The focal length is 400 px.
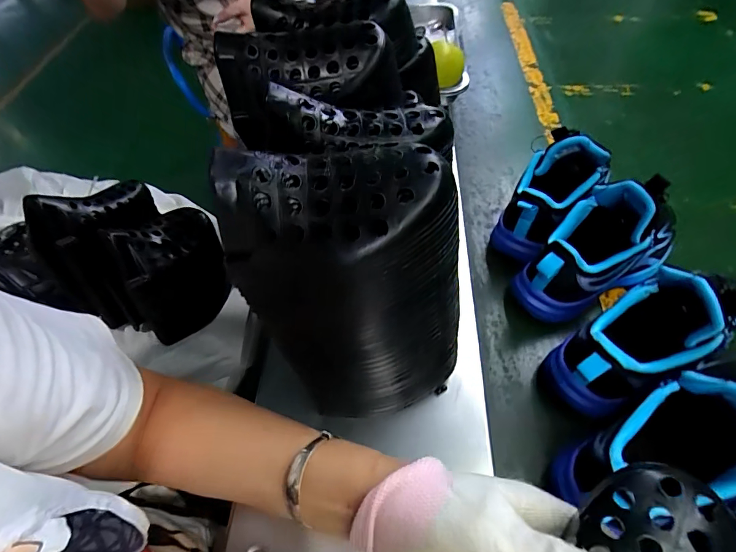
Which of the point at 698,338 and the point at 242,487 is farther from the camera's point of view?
the point at 698,338

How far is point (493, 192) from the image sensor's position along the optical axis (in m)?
0.623

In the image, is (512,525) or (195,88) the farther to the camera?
(195,88)

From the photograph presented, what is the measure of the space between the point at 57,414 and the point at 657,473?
0.304 meters

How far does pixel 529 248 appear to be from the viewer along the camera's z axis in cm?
50.5

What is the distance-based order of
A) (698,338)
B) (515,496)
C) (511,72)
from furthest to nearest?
(511,72) > (698,338) > (515,496)

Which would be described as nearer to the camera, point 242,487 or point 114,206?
point 242,487

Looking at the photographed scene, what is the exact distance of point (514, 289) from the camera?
502 mm

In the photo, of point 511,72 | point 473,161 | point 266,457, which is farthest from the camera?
point 511,72

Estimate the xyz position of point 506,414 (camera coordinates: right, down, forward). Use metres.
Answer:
(0.144, 0.144, 0.433)

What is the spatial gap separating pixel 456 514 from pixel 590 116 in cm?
78.3

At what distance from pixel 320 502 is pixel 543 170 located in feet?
1.505

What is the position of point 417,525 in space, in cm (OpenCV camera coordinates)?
(2.5, 12.7, 21.1)

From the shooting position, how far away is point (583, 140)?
470mm

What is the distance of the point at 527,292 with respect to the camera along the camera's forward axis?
476 millimetres

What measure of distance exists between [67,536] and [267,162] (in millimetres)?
198

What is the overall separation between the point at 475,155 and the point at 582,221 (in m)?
0.257

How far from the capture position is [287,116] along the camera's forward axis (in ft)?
0.896

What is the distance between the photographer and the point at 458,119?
735mm

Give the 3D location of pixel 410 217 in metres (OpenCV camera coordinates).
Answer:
(0.024, -0.034, 0.233)

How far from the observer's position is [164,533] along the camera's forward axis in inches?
13.87

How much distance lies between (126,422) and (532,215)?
44.1cm

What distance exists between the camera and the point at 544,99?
0.761 m
